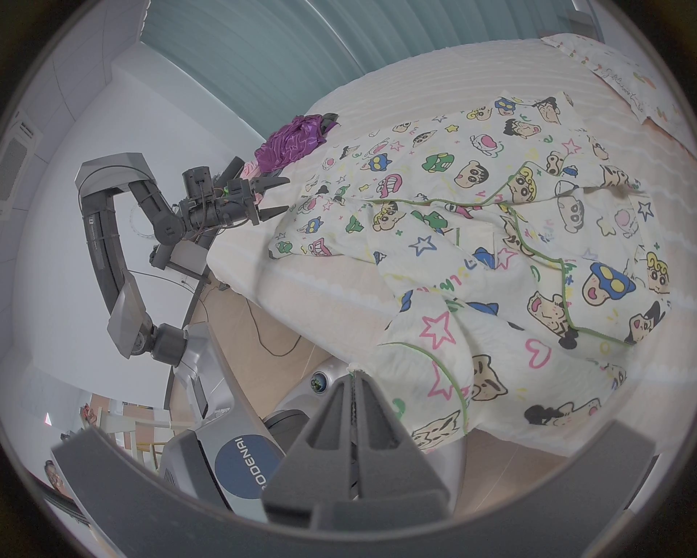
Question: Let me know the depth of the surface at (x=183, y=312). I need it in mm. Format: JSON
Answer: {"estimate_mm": 2083}

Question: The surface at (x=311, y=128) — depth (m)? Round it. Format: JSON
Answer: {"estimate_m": 0.54}

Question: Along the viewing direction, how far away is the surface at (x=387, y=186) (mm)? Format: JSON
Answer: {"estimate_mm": 267}

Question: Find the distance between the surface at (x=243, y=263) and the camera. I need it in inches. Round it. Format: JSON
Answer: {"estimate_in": 19}

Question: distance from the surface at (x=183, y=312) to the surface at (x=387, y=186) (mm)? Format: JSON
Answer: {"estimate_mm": 3032}

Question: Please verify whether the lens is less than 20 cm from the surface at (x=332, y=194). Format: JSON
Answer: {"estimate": false}

